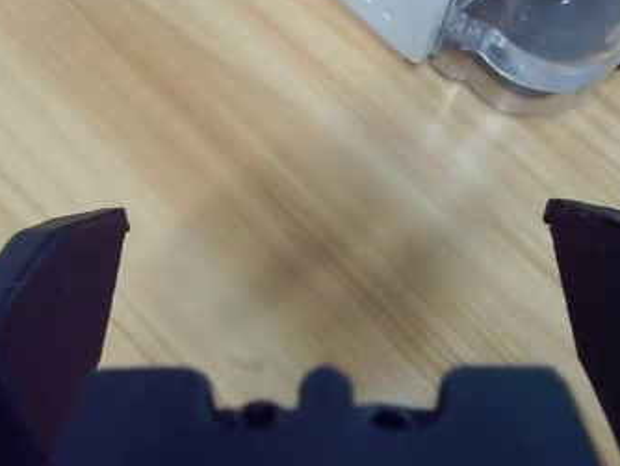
- How much is the distance from point (273,279) to point (346,342)? [cm]
= 4.2
- need distance point (173,212) to point (13,435)
[cm]
= 17.5
- In three-dimensional space, how far apart are point (136,0) and point (8,182)? [cm]
= 10.8
- What distance is point (173,212) from the camera at? [cm]
= 25.1
- Which one is deeper in the image, point (470,329) or point (136,0)?
= point (136,0)
- Estimate the extra distance from the camera to point (273,279) compared with point (13,435). [cm]
= 16.1
